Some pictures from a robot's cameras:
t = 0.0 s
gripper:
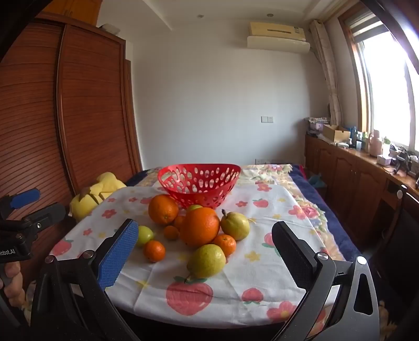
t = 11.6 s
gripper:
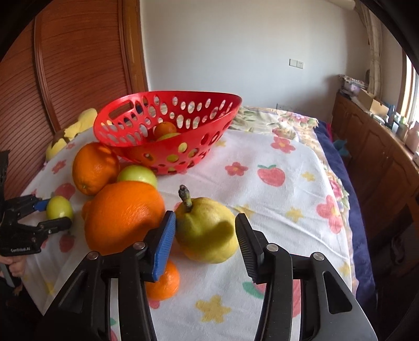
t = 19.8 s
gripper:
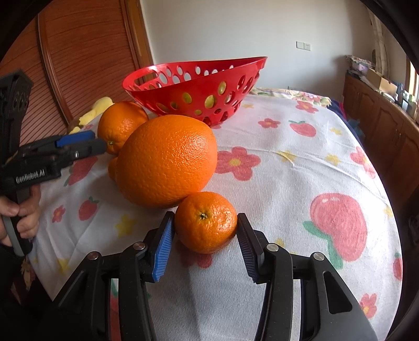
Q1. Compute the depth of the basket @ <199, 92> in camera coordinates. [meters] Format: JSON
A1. {"estimate_m": 0.16}

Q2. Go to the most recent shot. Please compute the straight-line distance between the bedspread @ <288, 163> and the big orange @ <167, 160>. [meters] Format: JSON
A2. {"estimate_m": 0.14}

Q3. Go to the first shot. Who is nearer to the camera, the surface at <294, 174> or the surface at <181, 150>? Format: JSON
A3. {"estimate": "surface at <294, 174>"}

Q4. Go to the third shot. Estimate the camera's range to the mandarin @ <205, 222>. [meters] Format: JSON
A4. {"estimate_m": 0.10}

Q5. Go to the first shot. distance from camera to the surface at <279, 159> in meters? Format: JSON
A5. {"estimate_m": 2.15}

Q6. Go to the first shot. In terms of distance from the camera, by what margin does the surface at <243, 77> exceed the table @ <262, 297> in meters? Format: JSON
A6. {"estimate_m": 1.63}

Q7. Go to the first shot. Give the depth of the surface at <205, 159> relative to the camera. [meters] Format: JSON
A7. {"estimate_m": 2.34}

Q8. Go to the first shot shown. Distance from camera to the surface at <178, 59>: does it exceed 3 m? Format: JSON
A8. {"estimate": false}

